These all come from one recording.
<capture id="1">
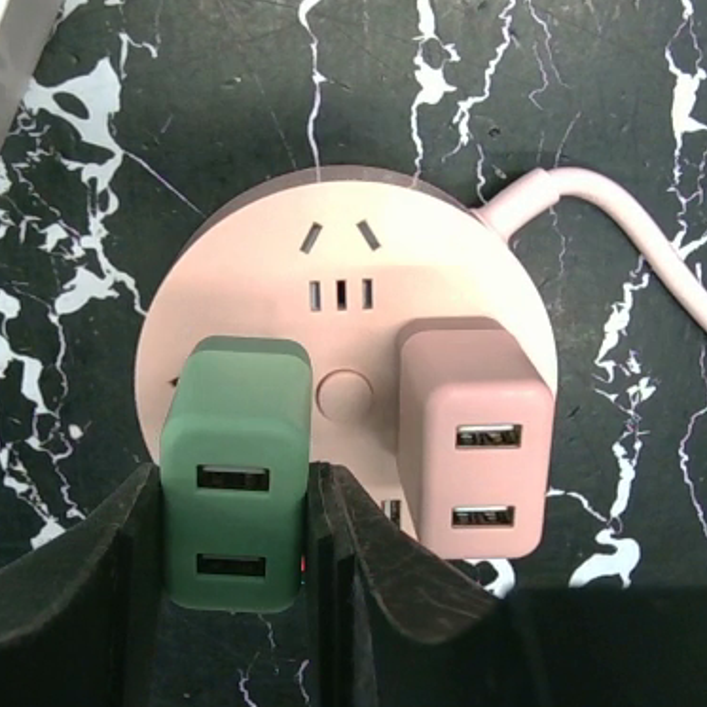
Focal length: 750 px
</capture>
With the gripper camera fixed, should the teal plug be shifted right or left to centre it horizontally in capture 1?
right
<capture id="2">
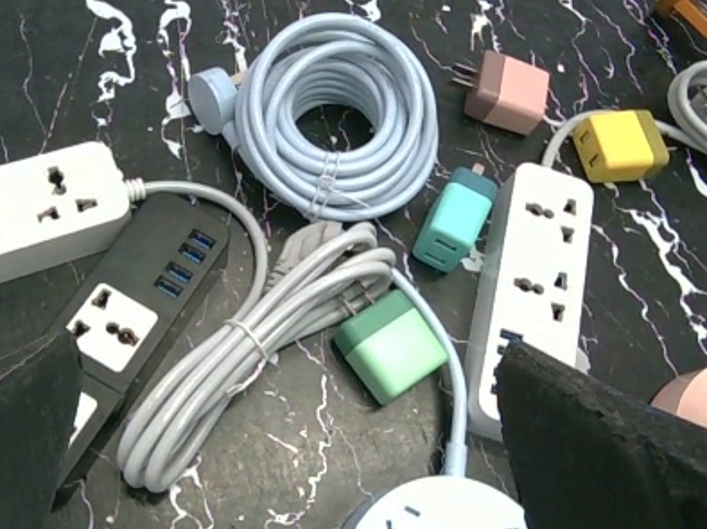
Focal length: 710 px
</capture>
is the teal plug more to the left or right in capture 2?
right
